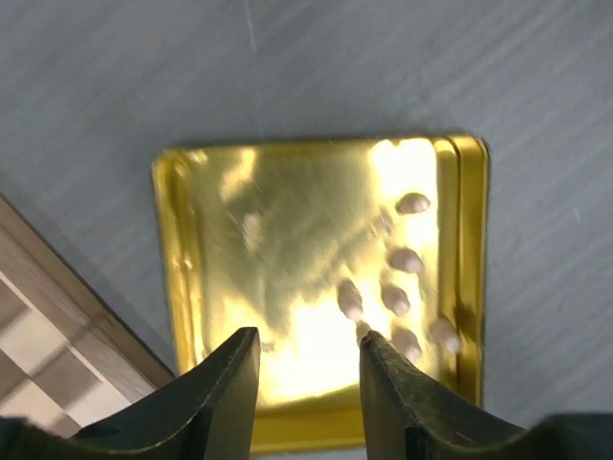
The approach-axis offset between the TCP and the golden-yellow tray at x=296, y=223 is 137 mm.
